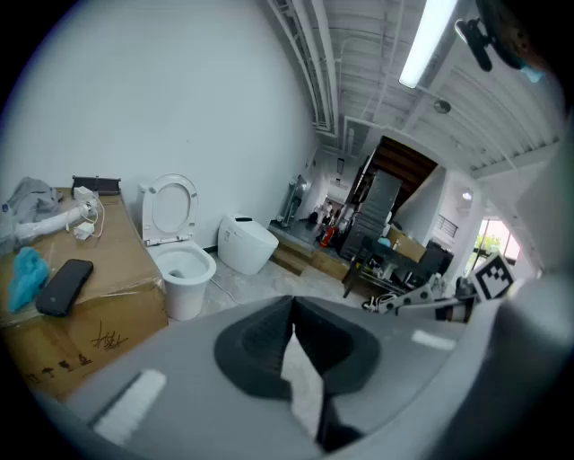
From this vantage point, how far off is point x=192, y=213?
A) 1.58m B) 0.80m
-> B) 0.80m
What's the distance to point x=386, y=268 from the camera position?
A) 0.91m B) 1.96m
-> B) 1.96m
Depth estimate for point x=275, y=222, please.
A) 2.94m B) 13.39m C) 6.28m
-> A) 2.94m
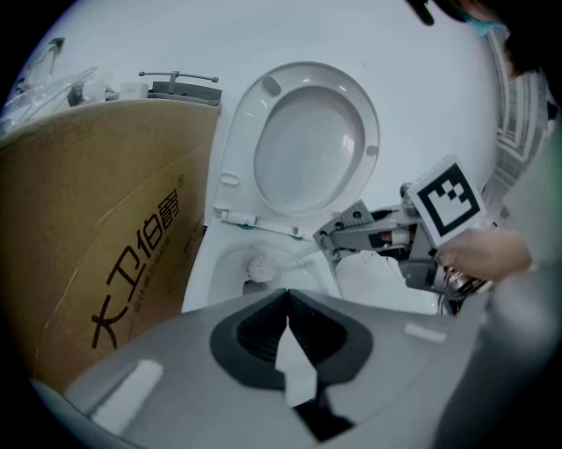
From this vantage point, how far off is point x=371, y=124?
A) 2.22m B) 1.05m C) 0.24m D) 0.50m
-> C) 0.24m
What's the distance to point x=259, y=255 from the camera position?
A) 0.25m B) 0.40m
-> B) 0.40m
Depth estimate for point x=292, y=240, please.
A) 0.42m B) 0.28m
-> A) 0.42m
